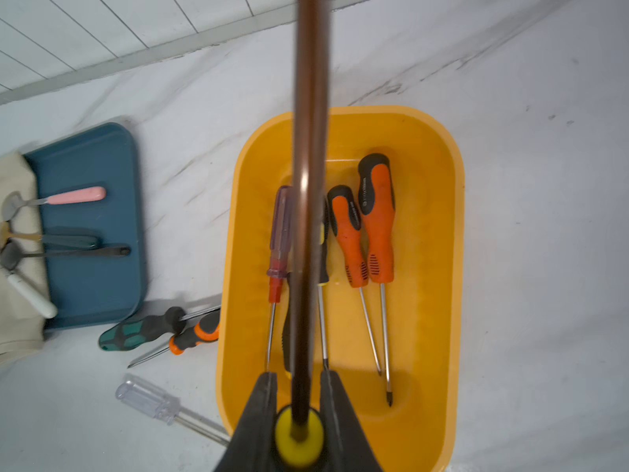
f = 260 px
From this vantage point, how far off is the point at (301, 392) (cm)? Roughly is fine. Answer: About 7 centimetres from the camera.
Where along the depth axis is the point at (366, 383), counting from the camera (cm)? Roughly is fine. Answer: Roughly 24 centimetres.
Depth of the point at (381, 115) from the viewer (cm)? Roughly is fine. Answer: It's 20 centimetres away.
how far is it the point at (258, 83) to the point at (594, 386)
[cm] Roughly is fine. Answer: It's about 38 centimetres.
Is the point at (134, 245) nearer than 10 centimetres to the camera or not? (Y/N) Answer: N
Work out how far the point at (128, 279) is from the camera's viewpoint. [cm] Roughly is fine. Answer: 30 centimetres from the camera.
Tell me if the point at (258, 83) is nearer to the camera than 10 centimetres. (Y/N) Answer: N
